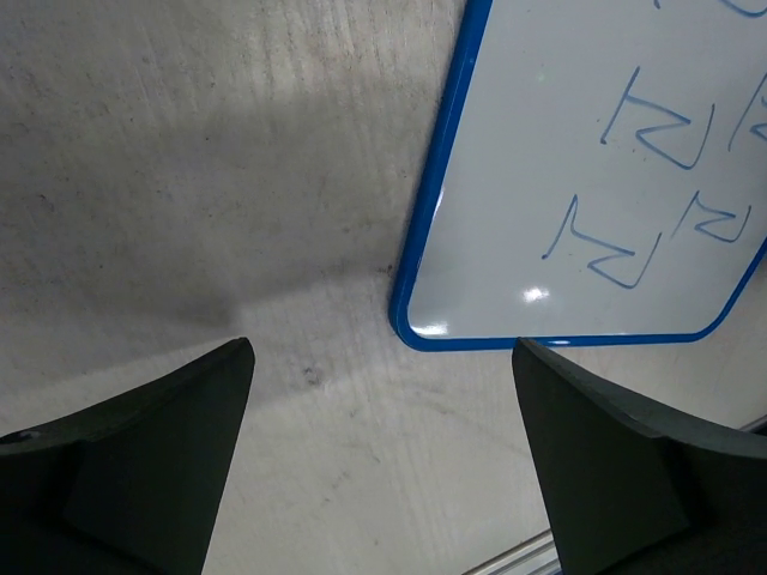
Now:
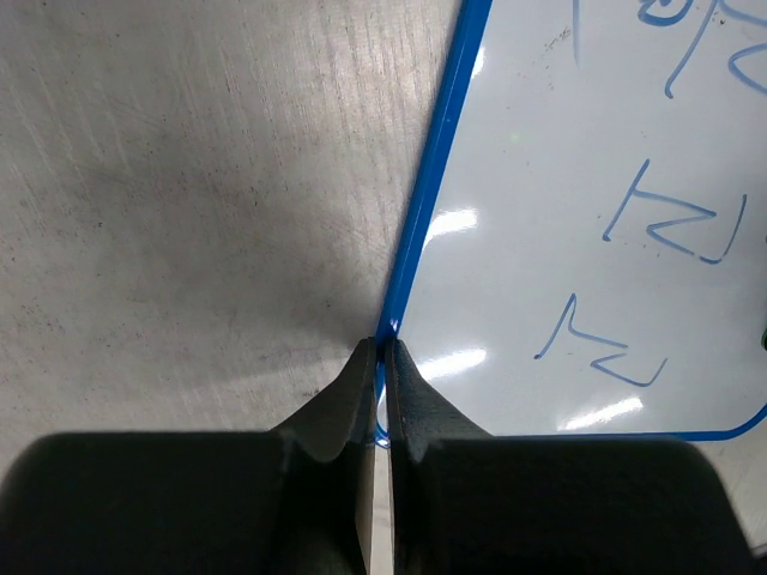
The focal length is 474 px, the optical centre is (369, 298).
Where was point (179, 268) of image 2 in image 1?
[278, 134]
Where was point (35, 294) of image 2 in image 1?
[149, 158]
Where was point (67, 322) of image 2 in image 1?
[176, 190]
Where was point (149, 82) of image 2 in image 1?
out of view
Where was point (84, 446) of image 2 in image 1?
on the gripper
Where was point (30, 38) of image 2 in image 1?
out of view
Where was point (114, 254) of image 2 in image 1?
[223, 117]
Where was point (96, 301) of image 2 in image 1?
[203, 167]
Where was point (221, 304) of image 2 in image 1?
[312, 173]
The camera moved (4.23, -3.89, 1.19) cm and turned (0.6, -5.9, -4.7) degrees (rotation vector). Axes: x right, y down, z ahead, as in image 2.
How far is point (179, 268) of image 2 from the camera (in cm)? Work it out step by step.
In image 1: (278, 134)
Lens distortion: small
Without the rotation = (278, 134) rotated by (-0.6, 5.9, 4.7) degrees = (341, 137)
Parallax in x = 341 − 179 = 162 px
Pixels from centre = 341 − 369 = -28 px
Depth = (focal length × move right − pixels from centre × move ahead) ÷ parallax = (474 × 4.23 − (-28) × 1.19) ÷ 162 = (2005.02 − (-33.32)) ÷ 162 = 2038.34 ÷ 162 = 12.6 cm
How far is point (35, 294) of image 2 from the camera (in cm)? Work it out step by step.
In image 1: (149, 158)
Lens distortion: small
Without the rotation = (149, 158) rotated by (-0.6, 5.9, 4.7) degrees = (218, 154)
Parallax in x = 218 − 35 = 183 px
Pixels from centre = 218 − 369 = -151 px
Depth = (focal length × move right − pixels from centre × move ahead) ÷ parallax = (474 × 4.23 − (-151) × 1.19) ÷ 183 = (2005.02 − (-179.69)) ÷ 183 = 2184.71 ÷ 183 = 11.9 cm
